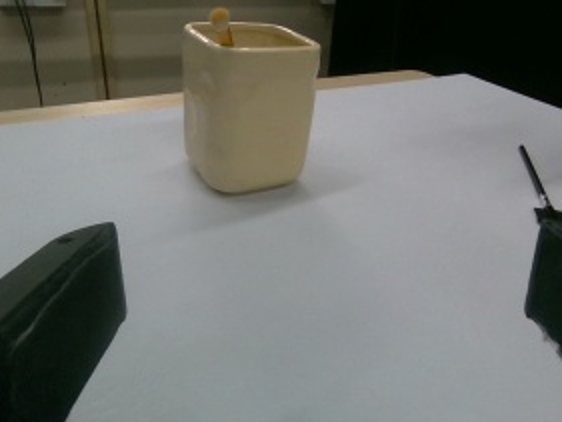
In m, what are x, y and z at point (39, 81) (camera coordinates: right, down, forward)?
(-0.741, -0.399, 1.316)

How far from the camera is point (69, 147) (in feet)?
1.220

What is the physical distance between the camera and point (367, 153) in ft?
1.385

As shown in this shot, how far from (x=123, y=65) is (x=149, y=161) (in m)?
1.249

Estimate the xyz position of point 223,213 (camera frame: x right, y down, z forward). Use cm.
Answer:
(-4.2, 0.1, 31.2)

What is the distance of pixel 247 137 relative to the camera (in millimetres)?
302

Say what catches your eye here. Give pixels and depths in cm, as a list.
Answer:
- wooden stick (223,25): 25.5 cm
- cup (251,107): 29.1 cm

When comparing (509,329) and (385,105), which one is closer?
(509,329)

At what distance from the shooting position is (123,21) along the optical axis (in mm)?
1381

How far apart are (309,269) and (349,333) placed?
5.3 centimetres

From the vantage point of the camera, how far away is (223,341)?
0.217m

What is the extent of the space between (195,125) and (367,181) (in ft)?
0.502

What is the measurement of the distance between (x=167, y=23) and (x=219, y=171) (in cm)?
135.3

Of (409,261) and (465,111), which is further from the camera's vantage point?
(465,111)

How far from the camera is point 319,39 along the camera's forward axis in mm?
1895

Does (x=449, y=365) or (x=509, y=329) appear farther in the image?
(x=509, y=329)

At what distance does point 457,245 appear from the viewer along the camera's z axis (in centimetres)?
30.8

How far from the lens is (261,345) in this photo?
0.217m
